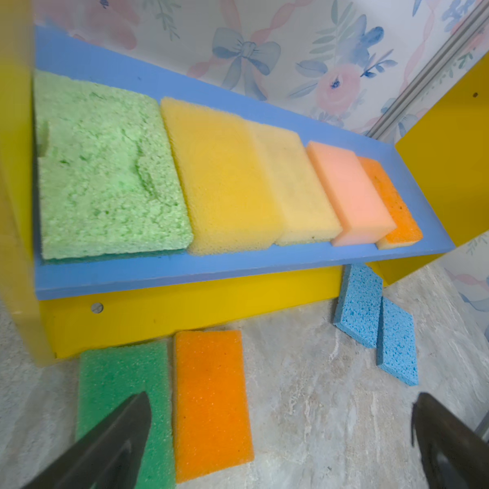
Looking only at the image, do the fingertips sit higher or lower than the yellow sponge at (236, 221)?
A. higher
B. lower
B
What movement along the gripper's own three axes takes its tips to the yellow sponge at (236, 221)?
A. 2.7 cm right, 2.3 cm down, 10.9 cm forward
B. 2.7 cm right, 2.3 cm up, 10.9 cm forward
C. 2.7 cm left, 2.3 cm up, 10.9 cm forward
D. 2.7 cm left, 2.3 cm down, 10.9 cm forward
C
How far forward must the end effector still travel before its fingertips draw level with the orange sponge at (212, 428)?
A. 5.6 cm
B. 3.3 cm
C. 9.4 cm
C
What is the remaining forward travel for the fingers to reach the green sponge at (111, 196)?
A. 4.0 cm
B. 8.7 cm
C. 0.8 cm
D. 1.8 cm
B
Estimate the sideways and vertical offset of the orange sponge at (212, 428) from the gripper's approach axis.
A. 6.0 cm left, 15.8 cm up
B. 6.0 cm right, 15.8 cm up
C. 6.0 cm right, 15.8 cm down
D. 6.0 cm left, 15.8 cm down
D
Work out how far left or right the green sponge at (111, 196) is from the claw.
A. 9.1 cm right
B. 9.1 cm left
B
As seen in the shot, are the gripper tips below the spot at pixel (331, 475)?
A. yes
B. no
B
